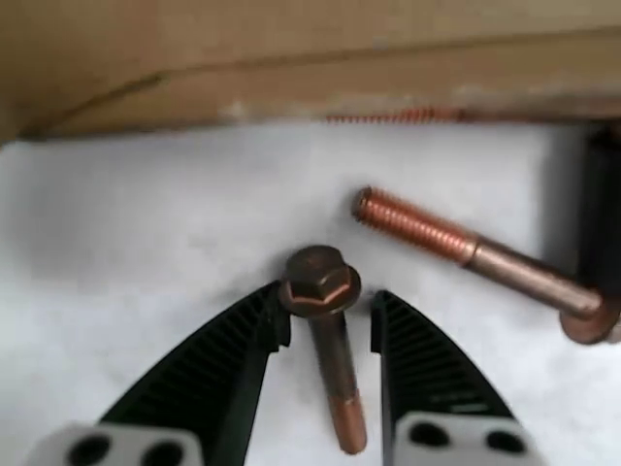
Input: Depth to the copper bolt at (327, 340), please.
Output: 0.121 meters
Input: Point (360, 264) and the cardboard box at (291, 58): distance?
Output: 0.055 meters
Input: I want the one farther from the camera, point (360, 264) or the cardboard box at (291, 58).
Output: Point (360, 264)
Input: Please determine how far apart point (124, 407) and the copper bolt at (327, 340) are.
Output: 0.055 meters
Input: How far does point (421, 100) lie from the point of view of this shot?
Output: 0.096 meters
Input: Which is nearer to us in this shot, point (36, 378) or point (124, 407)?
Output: Point (124, 407)
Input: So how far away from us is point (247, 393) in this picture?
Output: 0.097 meters
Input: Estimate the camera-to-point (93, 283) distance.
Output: 0.123 meters
